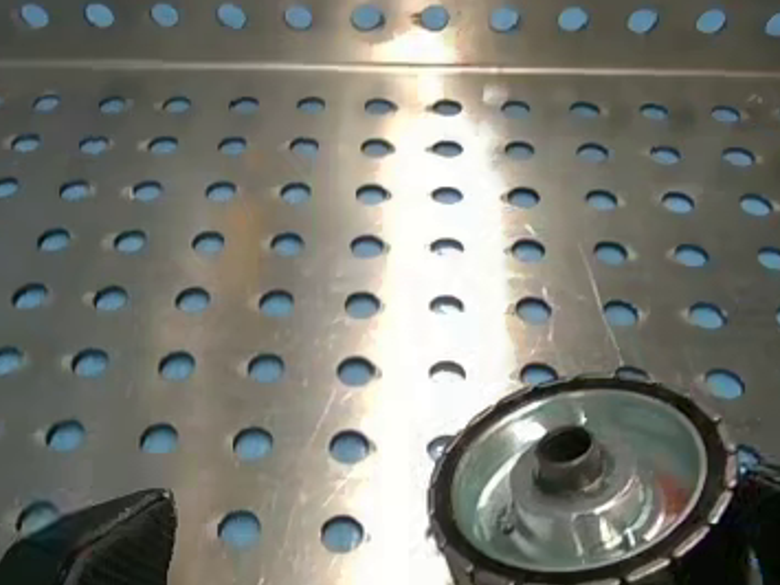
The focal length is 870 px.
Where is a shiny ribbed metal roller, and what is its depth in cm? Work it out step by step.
Pixel: (583, 559)
Endpoints: (429, 507), (683, 559)
Size in the image = √((683 − 429)² + (559 − 507)²) = 259 px
True size ≈ 2.9 cm
Distance = focal length × true size ÷ size in the image = 870 × 2.9 ÷ 259 = 9.7 cm
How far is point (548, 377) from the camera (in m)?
0.146
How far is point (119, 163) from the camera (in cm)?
18.4
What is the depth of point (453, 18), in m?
0.196
